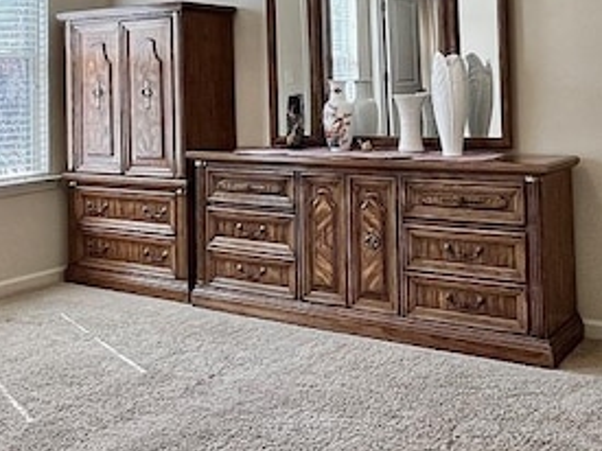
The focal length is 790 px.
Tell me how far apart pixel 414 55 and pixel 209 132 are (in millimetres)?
1201

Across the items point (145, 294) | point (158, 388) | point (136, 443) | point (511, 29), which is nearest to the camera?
point (136, 443)

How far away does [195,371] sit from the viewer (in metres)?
3.17

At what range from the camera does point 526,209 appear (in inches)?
126

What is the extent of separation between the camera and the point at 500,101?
142 inches

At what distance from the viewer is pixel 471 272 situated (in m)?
3.35

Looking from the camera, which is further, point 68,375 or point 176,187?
point 176,187

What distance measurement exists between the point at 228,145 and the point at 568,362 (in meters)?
2.10

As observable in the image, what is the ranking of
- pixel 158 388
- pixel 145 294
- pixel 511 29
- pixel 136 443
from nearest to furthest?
pixel 136 443 → pixel 158 388 → pixel 511 29 → pixel 145 294

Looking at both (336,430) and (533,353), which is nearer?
(336,430)

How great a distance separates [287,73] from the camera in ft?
13.8

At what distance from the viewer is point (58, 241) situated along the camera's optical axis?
4.65 m

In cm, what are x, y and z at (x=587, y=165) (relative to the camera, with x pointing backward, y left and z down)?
(-351, -125, -27)

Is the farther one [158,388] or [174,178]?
[174,178]

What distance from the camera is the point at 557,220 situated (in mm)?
3342

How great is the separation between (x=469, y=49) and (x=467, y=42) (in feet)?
0.11

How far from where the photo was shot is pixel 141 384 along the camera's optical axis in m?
3.03

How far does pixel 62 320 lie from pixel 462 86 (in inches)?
86.7

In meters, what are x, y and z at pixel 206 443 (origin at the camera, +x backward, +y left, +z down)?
(-2.52, 0.30, 0.67)

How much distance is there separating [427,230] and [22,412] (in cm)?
176

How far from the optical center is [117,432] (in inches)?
102

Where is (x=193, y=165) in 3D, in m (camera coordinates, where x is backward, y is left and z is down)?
(-4.13, 0.57, -0.32)

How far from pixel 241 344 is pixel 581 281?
152 cm
